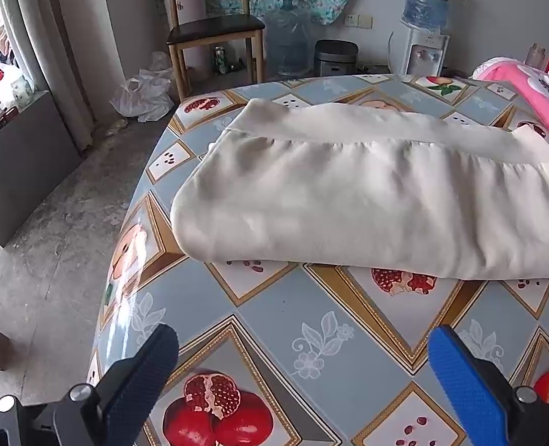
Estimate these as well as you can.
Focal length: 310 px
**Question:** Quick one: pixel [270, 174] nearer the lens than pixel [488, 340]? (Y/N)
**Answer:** N

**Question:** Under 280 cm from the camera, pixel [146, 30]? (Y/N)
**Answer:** Y

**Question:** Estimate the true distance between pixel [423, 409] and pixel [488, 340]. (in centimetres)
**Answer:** 9.1

